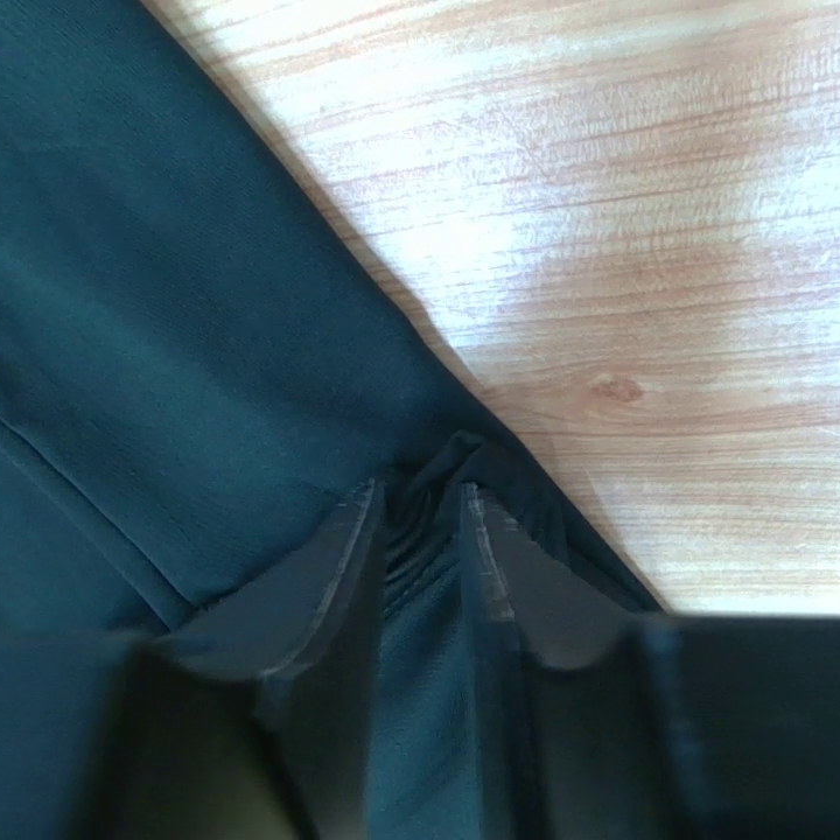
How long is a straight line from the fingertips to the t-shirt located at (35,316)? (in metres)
0.109 meters
